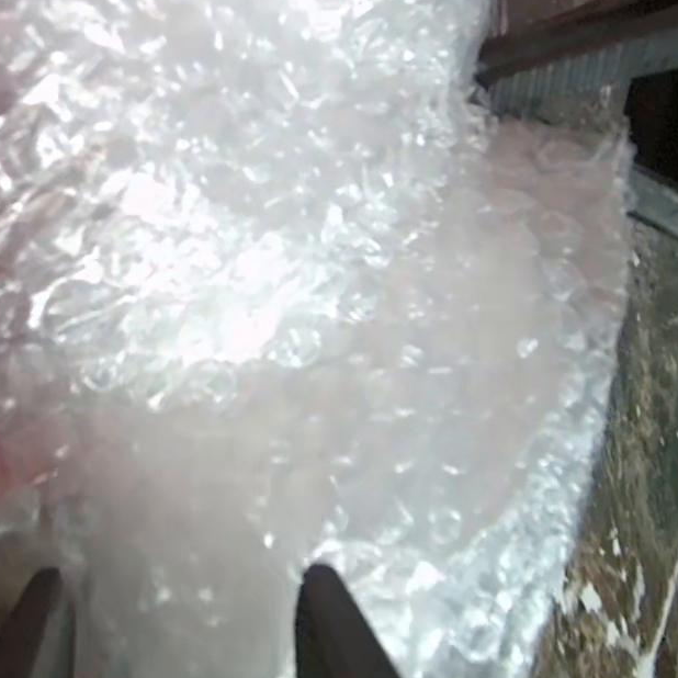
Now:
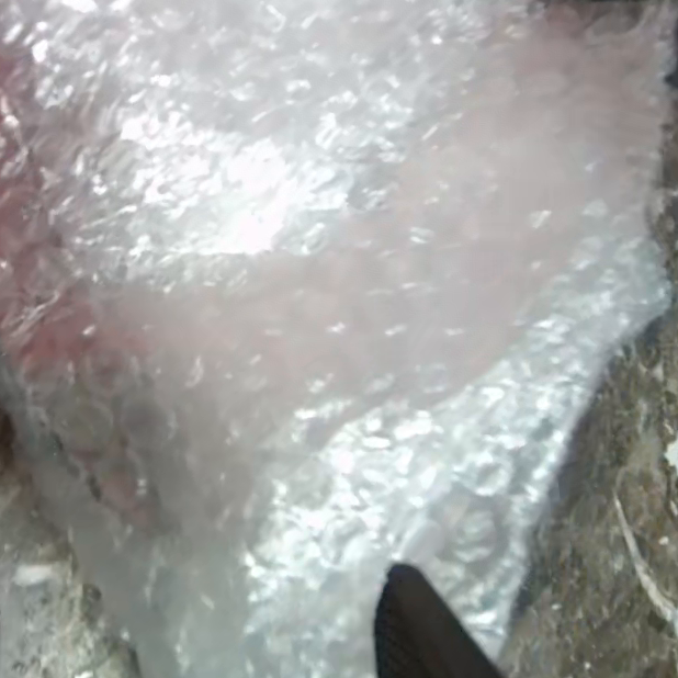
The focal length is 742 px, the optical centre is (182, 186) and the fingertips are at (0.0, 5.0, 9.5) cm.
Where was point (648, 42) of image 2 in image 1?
[607, 176]
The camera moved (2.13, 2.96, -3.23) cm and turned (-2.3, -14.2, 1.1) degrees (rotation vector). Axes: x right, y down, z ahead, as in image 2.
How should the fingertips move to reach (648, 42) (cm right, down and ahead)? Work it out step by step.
Same point in image 1: (607, 176)
Lens distortion: small
With the camera's turn undone = (607, 176) rotated by (2.3, 14.2, -1.1) degrees = (899, 129)
Parallax in x = 899 − 648 = 251 px
Pixels from centre = 899 − 182 = 717 px
Depth = (focal length × move right − pixels from centre × move ahead) / parallax = (742 × 2.13 − 717 × (-3.23)) / 251 = (1580.46 − (-2315.91)) / 251 = 3896.37 / 251 = 15.5 cm
Right of the camera ≈ 9.8 cm
Down from the camera ≈ -2.8 cm
Offset = (right, down, depth) − fingertips = (9.8, -2.8, 15.5) − (0.0, 5.0, 9.5) = (9.8, -7.8, 6.0) cm
Would the fingertips close on that exact spot? no
